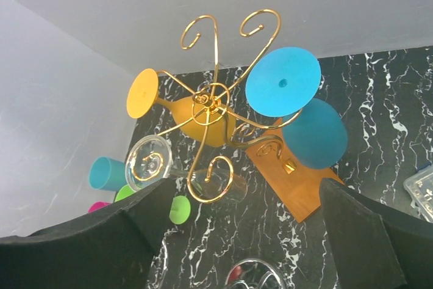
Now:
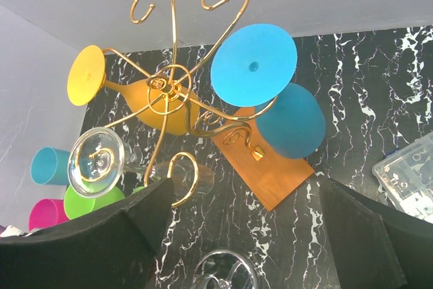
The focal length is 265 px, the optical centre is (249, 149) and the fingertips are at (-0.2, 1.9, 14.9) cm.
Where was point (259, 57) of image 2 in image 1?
[288, 75]
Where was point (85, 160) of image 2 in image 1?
[139, 162]
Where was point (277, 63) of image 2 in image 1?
[303, 80]
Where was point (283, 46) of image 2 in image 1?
[309, 65]
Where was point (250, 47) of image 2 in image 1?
[280, 67]
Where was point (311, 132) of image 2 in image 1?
[335, 144]
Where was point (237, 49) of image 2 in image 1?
[269, 69]
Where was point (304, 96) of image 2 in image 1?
[327, 111]
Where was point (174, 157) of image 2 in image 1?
[213, 160]
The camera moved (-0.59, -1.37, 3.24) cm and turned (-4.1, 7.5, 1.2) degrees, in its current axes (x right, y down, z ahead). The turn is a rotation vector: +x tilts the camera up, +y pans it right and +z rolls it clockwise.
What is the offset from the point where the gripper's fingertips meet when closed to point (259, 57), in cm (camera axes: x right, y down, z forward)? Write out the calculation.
Same point in image 1: (288, 75)
Lens distortion: small
Corrected for the turn = (288, 75) rotated by (4.1, -7.5, -1.2) degrees = (252, 55)
Shift in x = 252 - 259 = -7 px, too small to triangulate
Estimated depth ~ 21.9 cm
Right of the camera = (x - centre x) * depth / focal length = (259 - 249) * 21.9 / 265 = 0.8 cm
Down from the camera = (y - centre y) * depth / focal length = (57 - 149) * 21.9 / 265 = -7.6 cm
From the fingertips = (right, down, depth) - fingertips = (0.8, -7.6, 21.9) - (-0.2, 1.9, 14.9) = (1.0, -9.5, 7.0) cm
Is that point where the fingertips would close? no
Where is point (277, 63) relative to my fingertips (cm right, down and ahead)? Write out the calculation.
Same point in image 1: (303, 80)
Lens distortion: small
Corrected for the turn = (303, 80) rotated by (4.1, -7.5, -1.2) degrees = (267, 60)
Shift in x = 267 - 277 = -10 px
Pixels from centre = 267 - 249 = 18 px
Depth = (focal length * move right - pixels from centre * move ahead) / shift = (265 * (-0.59) - 18 * 3.24) / (-10) = (-156.35 - 58.32) / (-10) = -214.67 / (-10) = 21.5 cm
Right of the camera = (x - centre x) * depth / focal length = (277 - 249) * 21.5 / 265 = 2.3 cm
Down from the camera = (y - centre y) * depth / focal length = (63 - 149) * 21.5 / 265 = -7.0 cm
From the fingertips = (right, down, depth) - fingertips = (2.3, -7.0, 21.5) - (-0.2, 1.9, 14.9) = (2.5, -8.9, 6.6) cm
Is that point where the fingertips would close? no
